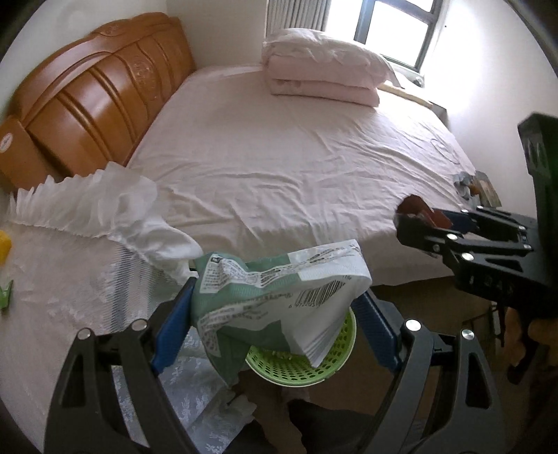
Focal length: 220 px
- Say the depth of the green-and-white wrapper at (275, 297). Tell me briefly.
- About 86 millimeters.
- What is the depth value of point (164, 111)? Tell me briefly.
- Estimated at 863 millimeters.
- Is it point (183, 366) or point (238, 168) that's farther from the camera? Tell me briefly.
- It would be point (238, 168).
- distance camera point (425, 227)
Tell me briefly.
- Close to 123 millimeters.
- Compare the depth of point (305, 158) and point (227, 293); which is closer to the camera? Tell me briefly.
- Looks like point (227, 293).
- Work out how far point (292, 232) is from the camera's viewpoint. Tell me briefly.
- The depth is 570 millimeters.
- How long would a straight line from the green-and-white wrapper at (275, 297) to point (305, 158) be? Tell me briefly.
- That's roughly 714 millimeters.
